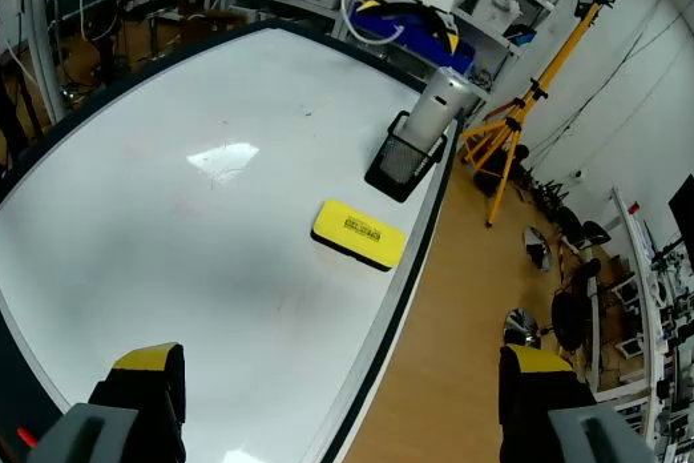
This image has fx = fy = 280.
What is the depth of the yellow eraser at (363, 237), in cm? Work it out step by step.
Real span ≈ 10.8 cm
Edge pixels: (318, 216), (400, 255)
Apparent span = √((400 − 318)² + (255 − 216)²) = 91 px
Depth = focal length × real span ÷ apparent span = 280 × 10.8 ÷ 91 = 33.2 cm
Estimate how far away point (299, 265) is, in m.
0.314
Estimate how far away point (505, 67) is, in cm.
159.4
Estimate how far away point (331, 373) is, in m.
0.261
